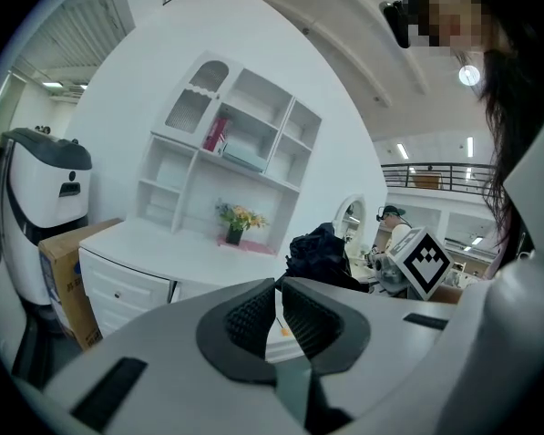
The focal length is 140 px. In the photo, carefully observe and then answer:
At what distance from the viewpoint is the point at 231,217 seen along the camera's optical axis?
0.871 m

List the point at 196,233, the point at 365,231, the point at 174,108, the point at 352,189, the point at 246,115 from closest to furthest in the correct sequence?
the point at 174,108 < the point at 246,115 < the point at 196,233 < the point at 352,189 < the point at 365,231

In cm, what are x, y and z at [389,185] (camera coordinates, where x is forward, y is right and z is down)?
(372.3, 397.6, -106.1)

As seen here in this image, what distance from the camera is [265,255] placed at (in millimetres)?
954

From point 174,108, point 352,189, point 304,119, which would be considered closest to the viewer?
point 174,108

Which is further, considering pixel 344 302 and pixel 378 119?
pixel 378 119

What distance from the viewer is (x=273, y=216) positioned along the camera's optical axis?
1.147m

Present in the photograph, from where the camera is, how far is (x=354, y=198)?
1506 millimetres

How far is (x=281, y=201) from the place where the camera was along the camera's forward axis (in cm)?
112.8

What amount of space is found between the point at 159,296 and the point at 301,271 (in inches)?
20.60

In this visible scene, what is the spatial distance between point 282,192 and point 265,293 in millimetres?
1083

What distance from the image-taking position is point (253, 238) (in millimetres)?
1110

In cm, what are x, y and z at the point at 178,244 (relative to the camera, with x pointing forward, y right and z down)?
(62.0, -47.7, 14.1)

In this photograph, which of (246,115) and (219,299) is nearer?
(219,299)

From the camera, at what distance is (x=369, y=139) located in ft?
5.094

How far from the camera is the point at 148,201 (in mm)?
762

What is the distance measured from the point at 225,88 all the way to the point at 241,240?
102.9 centimetres

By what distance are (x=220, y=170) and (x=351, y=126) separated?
5.254 feet

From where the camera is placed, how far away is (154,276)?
368mm

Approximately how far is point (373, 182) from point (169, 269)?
2.394 metres

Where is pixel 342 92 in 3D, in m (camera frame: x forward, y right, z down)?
(1.212, 0.860, -1.539)

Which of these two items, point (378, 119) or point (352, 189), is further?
point (378, 119)

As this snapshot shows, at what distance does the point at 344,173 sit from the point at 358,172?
30.5 cm
